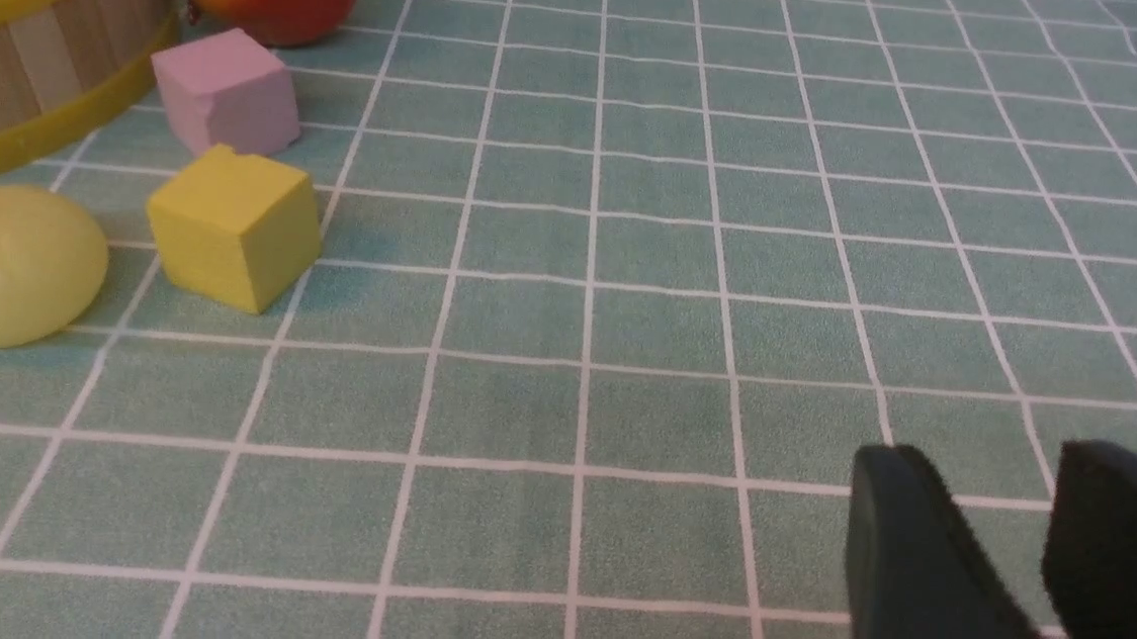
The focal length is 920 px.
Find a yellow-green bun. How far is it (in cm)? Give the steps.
Location: (32, 241)
Opposite edges: (33, 186), (33, 341)
Size in pixels = 341 - 186 = 155 px
True size ~ 4.8 cm
Distance = focal length * true size / size in pixels = 920 * 4.8 / 155 = 28.5 cm
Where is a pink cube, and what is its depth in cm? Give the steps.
Location: (226, 86)
Opposite edges: (167, 116), (290, 81)
Size in pixels = sqrt((290 - 167)**2 + (116 - 81)**2) = 128 px
True size ~ 4.8 cm
Distance = focal length * true size / size in pixels = 920 * 4.8 / 128 = 34.5 cm
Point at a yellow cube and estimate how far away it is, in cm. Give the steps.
Location: (235, 210)
Opposite edges: (209, 297), (258, 156)
Size in pixels = sqrt((258 - 209)**2 + (297 - 156)**2) = 149 px
True size ~ 4.8 cm
Distance = focal length * true size / size in pixels = 920 * 4.8 / 149 = 29.6 cm
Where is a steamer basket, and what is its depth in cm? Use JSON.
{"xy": [68, 18], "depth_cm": 32.9}
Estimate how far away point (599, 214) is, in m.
0.351
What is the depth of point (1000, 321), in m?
0.329
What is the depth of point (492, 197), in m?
0.352
